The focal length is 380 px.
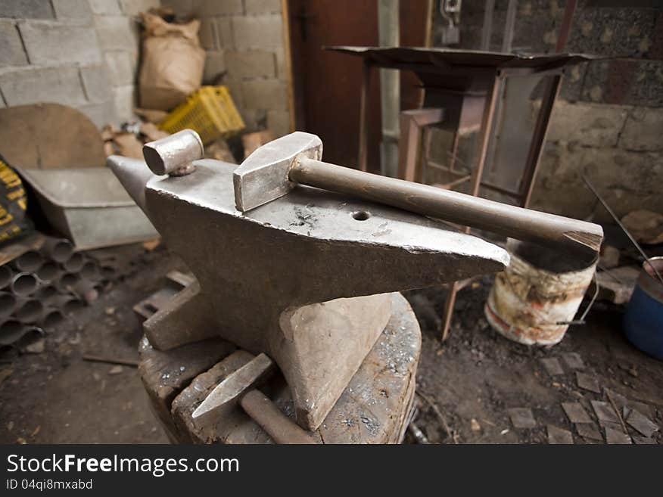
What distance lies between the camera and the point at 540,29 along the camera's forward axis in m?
2.90

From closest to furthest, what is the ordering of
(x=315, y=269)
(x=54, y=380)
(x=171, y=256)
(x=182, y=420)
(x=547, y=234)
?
(x=547, y=234) → (x=315, y=269) → (x=182, y=420) → (x=54, y=380) → (x=171, y=256)

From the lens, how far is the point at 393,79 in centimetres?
329

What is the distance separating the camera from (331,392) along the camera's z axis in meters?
1.17

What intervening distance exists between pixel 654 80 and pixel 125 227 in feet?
13.6

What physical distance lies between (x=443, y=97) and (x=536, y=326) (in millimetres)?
1586

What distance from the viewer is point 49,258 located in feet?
9.00

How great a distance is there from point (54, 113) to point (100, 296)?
4.90ft

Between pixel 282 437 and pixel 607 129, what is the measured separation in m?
3.34

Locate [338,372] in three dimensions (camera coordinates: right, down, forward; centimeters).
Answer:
(2, 40, 122)

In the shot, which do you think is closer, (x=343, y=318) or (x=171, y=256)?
(x=343, y=318)

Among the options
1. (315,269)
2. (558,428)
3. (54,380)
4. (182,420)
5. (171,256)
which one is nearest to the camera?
(315,269)

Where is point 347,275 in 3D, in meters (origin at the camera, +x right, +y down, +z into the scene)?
(0.04, 0.07, 0.98)

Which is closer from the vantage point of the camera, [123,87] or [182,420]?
[182,420]

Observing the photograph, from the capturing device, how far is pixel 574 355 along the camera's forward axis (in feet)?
8.31

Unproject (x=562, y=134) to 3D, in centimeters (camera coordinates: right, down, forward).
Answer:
(193, -95, 316)

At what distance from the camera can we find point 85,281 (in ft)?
9.77

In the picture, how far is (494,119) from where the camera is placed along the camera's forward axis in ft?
10.9

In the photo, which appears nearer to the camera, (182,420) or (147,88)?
(182,420)

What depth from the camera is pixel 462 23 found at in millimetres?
3174

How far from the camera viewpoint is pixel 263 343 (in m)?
1.32

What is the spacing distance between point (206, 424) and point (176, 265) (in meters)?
2.55

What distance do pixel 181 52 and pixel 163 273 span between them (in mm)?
2291
